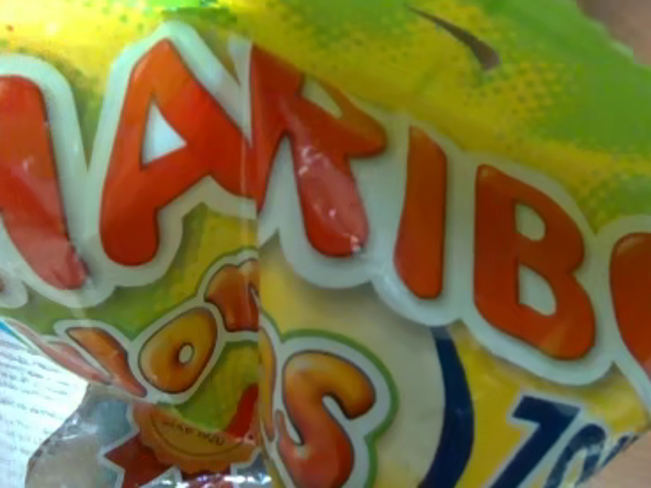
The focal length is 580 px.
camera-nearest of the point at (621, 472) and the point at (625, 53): the point at (625, 53)
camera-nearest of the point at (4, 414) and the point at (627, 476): the point at (4, 414)
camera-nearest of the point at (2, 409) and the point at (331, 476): the point at (331, 476)
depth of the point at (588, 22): 16.6 cm
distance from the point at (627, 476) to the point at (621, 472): 0.3 cm
